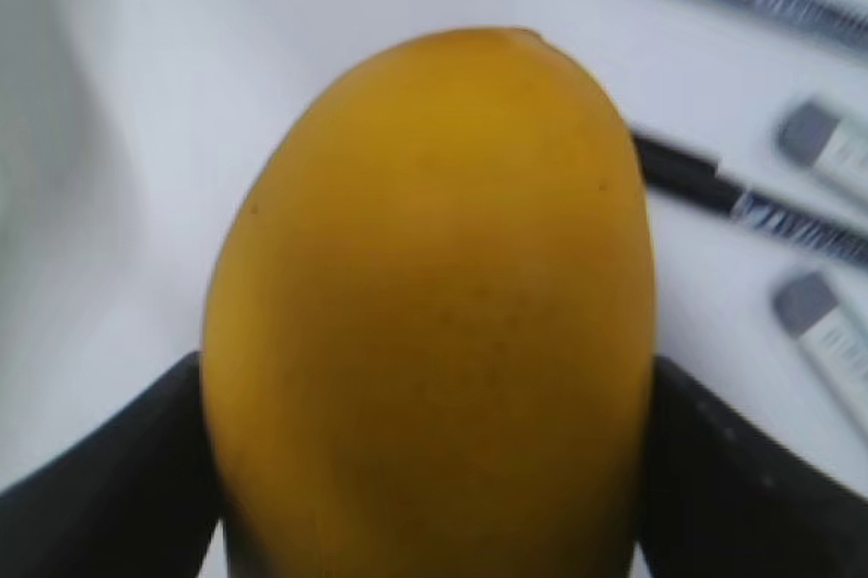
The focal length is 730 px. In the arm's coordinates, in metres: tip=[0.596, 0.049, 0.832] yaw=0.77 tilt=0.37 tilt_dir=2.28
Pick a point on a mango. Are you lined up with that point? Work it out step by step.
Mango: pixel (430, 320)
Spot straight below the gripper: (422, 404)
Gap right in the image ≈ 0.000 m
Gap up in the image ≈ 0.020 m
Image right, in the arm's axes = (cos(yaw), sin(yaw)) = (cos(0.77), sin(0.77)) = (0.718, 0.696)
Image up, in the arm's axes = (-sin(yaw), cos(yaw)) = (-0.696, 0.718)
Move = gap right × image right + gap up × image up = 0.000 × (0.718, 0.696) + 0.020 × (-0.696, 0.718) = (-0.014, 0.014) m
Target = tip + move = (0.596, 0.049) + (-0.014, 0.014) = (0.582, 0.063) m
Distance to move = √((-0.014)² + 0.014²) = 0.01980 m
Lined up (within 0.02 m)? 0.01980 < 0.02, so yes
